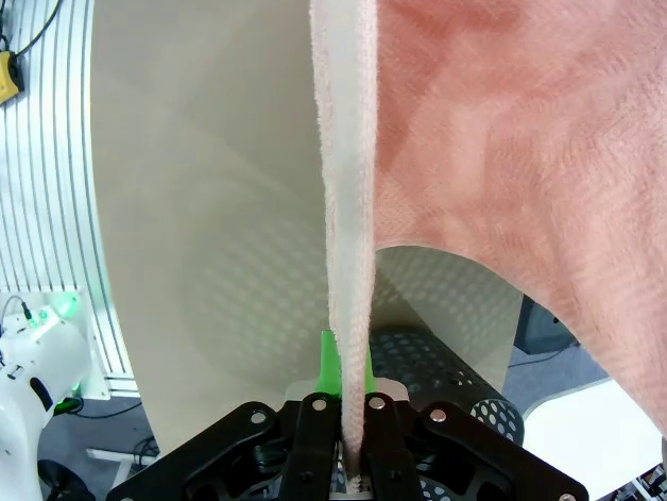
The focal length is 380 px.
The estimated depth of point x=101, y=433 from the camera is 64.9 in.
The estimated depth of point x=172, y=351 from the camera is 19.5 in.
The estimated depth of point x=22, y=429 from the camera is 14.8 in.
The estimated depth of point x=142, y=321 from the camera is 18.8 in.
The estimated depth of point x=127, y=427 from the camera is 64.4 in.
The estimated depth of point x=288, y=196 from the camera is 17.8 in.
